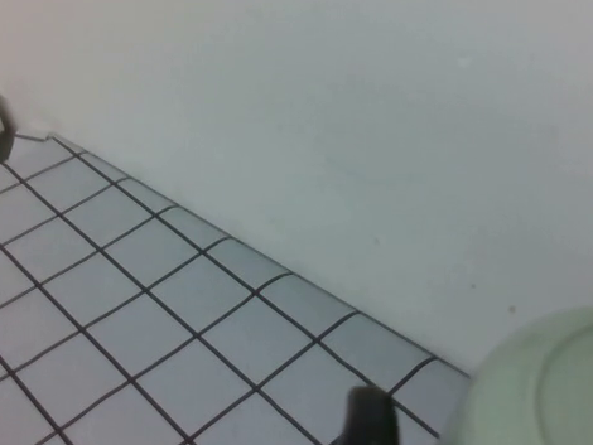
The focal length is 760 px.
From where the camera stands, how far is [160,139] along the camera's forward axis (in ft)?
1.47

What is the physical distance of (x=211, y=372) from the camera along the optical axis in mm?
387

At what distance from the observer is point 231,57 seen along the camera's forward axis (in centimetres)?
35.8

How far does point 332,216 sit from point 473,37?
136 mm

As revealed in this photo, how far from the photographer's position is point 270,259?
1.461 feet

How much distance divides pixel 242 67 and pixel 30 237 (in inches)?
8.04

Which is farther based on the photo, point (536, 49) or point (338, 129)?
point (338, 129)

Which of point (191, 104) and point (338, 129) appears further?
point (191, 104)

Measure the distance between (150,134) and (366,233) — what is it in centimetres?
16.3

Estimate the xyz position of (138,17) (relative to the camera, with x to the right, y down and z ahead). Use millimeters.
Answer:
(-81, -105, 392)

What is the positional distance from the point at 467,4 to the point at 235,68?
0.452 feet

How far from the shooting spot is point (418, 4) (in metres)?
0.27

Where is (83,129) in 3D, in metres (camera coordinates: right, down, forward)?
(-0.143, -0.063, 0.515)

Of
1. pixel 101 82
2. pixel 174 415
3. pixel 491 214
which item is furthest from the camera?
pixel 101 82

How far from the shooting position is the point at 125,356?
40.0cm

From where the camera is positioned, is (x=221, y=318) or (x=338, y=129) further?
(x=221, y=318)

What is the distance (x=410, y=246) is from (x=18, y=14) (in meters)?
0.30

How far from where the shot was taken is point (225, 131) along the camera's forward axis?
1.303 feet

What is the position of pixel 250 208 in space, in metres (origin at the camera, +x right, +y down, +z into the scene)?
(-0.026, -0.008, 0.424)

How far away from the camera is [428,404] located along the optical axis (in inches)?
4.16

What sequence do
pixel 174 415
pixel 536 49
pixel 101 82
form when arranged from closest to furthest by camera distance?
pixel 536 49 → pixel 174 415 → pixel 101 82

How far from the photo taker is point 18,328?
1.381ft

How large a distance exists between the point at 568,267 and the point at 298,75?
0.451ft
